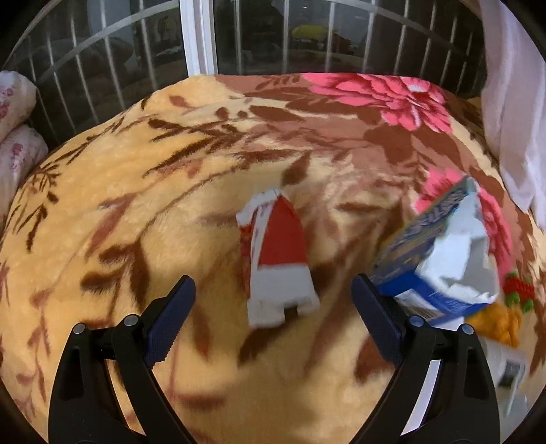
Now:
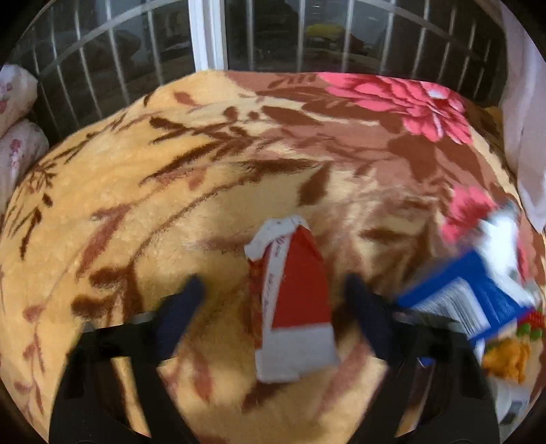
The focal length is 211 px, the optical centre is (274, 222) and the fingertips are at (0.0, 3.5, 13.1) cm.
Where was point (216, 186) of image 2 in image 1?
[211, 174]
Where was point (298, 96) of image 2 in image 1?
[283, 95]
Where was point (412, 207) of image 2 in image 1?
[386, 185]
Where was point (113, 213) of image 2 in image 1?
[119, 202]
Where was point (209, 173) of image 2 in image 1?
[205, 163]
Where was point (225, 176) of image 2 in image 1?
[219, 165]
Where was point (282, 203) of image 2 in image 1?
[268, 184]
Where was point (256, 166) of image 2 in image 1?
[245, 156]
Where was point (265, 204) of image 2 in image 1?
[253, 186]
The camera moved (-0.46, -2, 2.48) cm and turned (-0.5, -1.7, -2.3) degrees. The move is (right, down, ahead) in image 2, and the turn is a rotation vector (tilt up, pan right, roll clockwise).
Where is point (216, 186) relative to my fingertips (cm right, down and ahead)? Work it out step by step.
Same point in image 1: (211, 174)
Lens distortion: too large to triangulate
Depth by eye ≈ 16.1 cm
Right of the camera ≈ -4.6 cm
Down from the camera ≈ -2.8 cm
Offset = (right, down, depth) - fingertips = (-4.6, -2.8, 16.1) - (0.0, 3.5, 13.1) = (-4.6, -6.3, 3.0) cm
Between the fingers? no
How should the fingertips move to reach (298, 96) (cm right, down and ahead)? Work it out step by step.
Same point in image 1: (283, 95)
Lens distortion: too large to triangulate
Depth by eye ≈ 26.4 cm
Right of the camera ≈ 3.4 cm
Down from the camera ≈ -18.3 cm
Offset = (right, down, depth) - fingertips = (3.4, -18.3, 26.4) - (0.0, 3.5, 13.1) = (3.4, -21.8, 13.3) cm
Between the fingers? no
